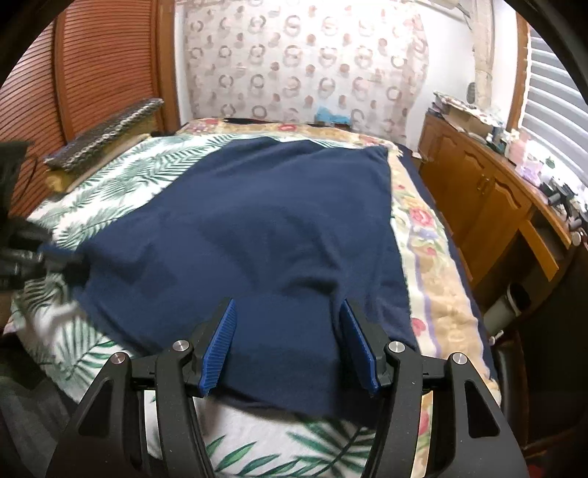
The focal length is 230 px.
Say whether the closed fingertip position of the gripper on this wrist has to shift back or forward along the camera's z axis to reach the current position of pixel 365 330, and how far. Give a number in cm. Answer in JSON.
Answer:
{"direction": "back", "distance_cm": 4.7}

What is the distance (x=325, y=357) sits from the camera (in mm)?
110

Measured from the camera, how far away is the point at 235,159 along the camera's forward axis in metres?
0.306

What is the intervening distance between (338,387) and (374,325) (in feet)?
0.157

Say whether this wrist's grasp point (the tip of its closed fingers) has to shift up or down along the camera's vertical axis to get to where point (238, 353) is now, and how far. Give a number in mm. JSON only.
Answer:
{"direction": "down", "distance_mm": 23}

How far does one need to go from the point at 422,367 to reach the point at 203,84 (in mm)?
2491

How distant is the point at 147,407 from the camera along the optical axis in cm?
9.3

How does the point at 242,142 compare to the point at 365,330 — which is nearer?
the point at 365,330

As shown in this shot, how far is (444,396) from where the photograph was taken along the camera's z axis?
4.9 cm

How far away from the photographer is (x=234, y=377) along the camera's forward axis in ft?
0.344

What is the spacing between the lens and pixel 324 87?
1.644 metres

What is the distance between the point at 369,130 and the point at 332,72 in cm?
63.5

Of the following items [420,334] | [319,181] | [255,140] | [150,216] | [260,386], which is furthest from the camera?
[420,334]

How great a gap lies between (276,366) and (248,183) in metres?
0.194

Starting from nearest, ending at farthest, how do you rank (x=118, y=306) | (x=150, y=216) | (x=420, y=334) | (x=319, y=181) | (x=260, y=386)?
1. (x=260, y=386)
2. (x=118, y=306)
3. (x=150, y=216)
4. (x=319, y=181)
5. (x=420, y=334)

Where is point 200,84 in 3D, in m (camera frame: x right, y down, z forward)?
(-0.871, -1.596, 1.728)

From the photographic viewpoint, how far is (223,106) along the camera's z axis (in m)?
1.887

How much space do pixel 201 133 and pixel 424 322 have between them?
1453mm

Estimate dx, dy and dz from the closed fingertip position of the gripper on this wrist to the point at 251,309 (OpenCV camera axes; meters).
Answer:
(-0.023, 0.004, 0.005)

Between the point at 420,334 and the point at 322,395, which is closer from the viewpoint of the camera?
the point at 322,395

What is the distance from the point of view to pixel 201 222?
190 millimetres

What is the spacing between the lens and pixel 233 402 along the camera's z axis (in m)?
0.103

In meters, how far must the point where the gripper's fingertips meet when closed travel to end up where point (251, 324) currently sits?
0.025

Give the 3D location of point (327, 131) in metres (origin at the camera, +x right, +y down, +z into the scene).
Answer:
(0.252, -0.705, 1.284)

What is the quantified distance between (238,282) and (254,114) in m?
2.198

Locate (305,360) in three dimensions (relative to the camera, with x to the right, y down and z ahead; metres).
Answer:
(0.010, 0.062, 0.110)

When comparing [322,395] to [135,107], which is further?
[135,107]
